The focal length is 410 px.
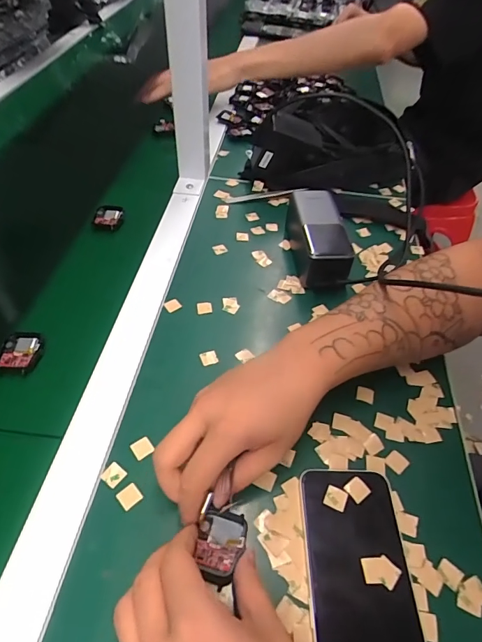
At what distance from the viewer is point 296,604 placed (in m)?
0.275

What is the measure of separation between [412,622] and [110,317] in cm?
88.8

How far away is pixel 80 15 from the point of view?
1189mm

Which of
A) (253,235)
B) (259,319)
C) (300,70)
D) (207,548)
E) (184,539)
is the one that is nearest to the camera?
(184,539)

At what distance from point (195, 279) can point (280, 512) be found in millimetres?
264

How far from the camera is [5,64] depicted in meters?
0.903

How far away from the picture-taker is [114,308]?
1.009 m

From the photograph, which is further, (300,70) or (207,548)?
(300,70)

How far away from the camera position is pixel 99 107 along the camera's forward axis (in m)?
1.179

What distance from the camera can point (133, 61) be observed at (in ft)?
5.437

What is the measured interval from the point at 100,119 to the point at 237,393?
1152 millimetres

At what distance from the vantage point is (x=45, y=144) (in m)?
0.906

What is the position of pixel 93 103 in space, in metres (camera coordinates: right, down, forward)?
(-0.418, -0.618, 1.169)

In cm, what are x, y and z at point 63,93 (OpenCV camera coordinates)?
(-46.0, -58.8, 106.3)

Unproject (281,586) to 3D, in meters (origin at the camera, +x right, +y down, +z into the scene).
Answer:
(0.028, 0.182, 0.281)

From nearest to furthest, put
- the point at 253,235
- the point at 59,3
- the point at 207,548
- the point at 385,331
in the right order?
the point at 207,548, the point at 385,331, the point at 253,235, the point at 59,3

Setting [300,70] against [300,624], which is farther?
[300,70]

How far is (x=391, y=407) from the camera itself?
38.1 cm

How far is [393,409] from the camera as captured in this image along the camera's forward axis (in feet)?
1.243

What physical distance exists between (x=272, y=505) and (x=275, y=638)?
96mm

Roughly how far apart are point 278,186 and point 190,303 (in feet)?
0.851

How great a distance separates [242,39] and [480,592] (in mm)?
1277

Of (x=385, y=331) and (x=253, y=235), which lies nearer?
(x=385, y=331)
